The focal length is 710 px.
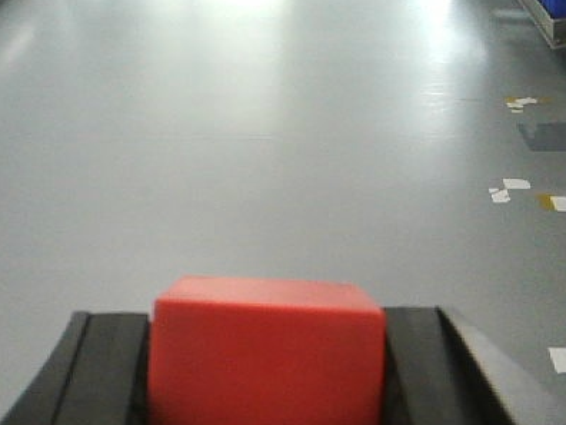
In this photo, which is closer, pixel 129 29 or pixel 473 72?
pixel 473 72

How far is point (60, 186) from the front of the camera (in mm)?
2018

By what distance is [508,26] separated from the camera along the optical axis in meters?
2.847

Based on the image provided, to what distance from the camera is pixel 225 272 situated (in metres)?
1.683

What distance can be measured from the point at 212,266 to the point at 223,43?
4.694 ft

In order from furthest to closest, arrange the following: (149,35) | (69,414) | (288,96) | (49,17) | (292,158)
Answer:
(49,17)
(149,35)
(288,96)
(292,158)
(69,414)

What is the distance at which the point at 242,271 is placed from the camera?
66.35 inches

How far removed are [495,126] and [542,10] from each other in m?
0.535

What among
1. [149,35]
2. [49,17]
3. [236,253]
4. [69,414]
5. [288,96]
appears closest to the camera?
[69,414]

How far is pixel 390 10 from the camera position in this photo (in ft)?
10.095

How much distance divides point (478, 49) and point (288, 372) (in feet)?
9.066

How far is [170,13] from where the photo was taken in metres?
3.191

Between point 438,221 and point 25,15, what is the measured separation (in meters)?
2.380

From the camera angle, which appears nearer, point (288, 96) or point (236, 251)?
point (236, 251)

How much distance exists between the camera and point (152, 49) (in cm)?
284.6

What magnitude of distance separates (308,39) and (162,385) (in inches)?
112.25

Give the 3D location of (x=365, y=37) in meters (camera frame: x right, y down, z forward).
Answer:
(0.334, -0.708, 2.834)

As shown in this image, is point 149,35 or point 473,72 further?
point 149,35

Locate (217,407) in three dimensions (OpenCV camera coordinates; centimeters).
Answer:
(-0.9, 2.6, 9.7)

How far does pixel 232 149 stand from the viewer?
2150 millimetres

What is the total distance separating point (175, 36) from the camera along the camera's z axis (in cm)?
295.3

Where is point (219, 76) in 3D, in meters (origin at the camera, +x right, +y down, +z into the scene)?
(-0.236, -0.506, 2.594)

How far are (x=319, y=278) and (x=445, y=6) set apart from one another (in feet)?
6.165
